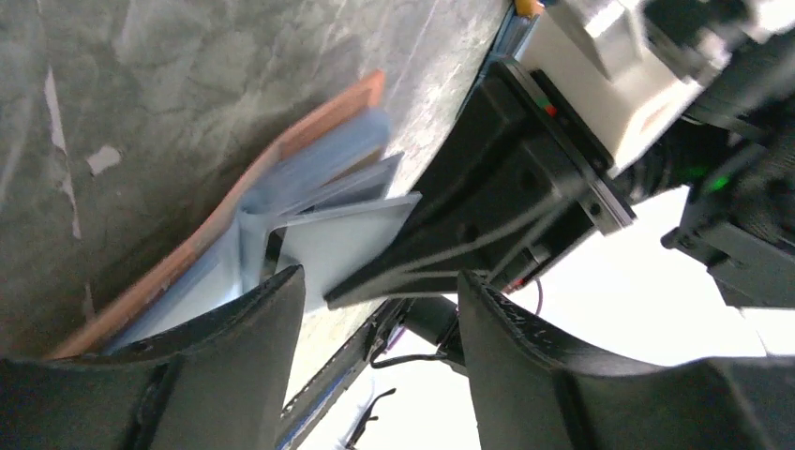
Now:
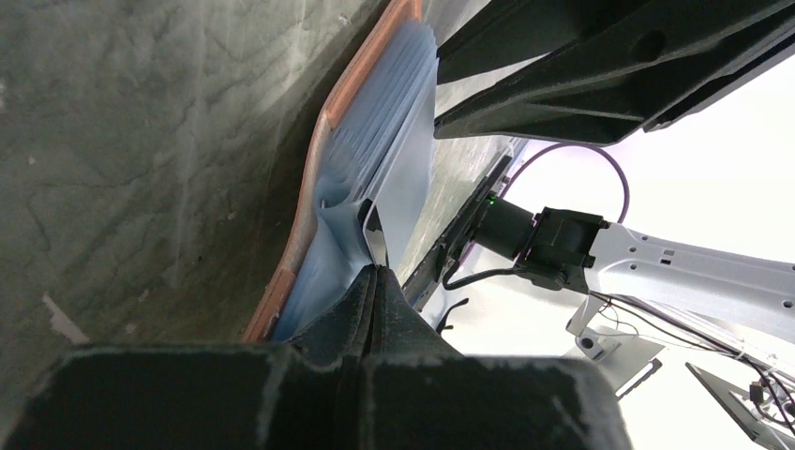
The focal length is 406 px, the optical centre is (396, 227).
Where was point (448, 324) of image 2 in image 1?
[373, 415]
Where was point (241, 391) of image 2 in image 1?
on the gripper
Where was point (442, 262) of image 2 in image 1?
[372, 341]
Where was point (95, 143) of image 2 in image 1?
[152, 188]
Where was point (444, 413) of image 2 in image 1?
on the gripper
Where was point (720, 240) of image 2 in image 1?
[618, 344]
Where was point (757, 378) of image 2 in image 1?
out of view
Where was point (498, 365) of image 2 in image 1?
on the gripper
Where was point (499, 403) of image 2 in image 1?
on the gripper
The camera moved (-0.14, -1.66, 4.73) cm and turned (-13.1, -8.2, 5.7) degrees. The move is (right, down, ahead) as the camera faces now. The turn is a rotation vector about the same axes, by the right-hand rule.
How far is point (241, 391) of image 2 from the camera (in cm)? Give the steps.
Same point in image 1: it moves with the camera, so can't triangulate
Depth by eye ~ 3.2 cm
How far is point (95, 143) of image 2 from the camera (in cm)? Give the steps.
Same point in image 1: (152, 188)
Lens distortion: small
With the camera's turn undone = (152, 188) rotated by (13.1, 8.2, -5.7) degrees = (210, 119)
Shift in x = 210 - 95 = 115 px
Pixels from centre = 210 - 396 = -186 px
Depth = (focal length * move right - pixels from centre * move ahead) / shift = (406 * (-0.14) - (-186) * 4.73) / 115 = (-56.84 - (-879.78)) / 115 = 822.94 / 115 = 7.2 cm
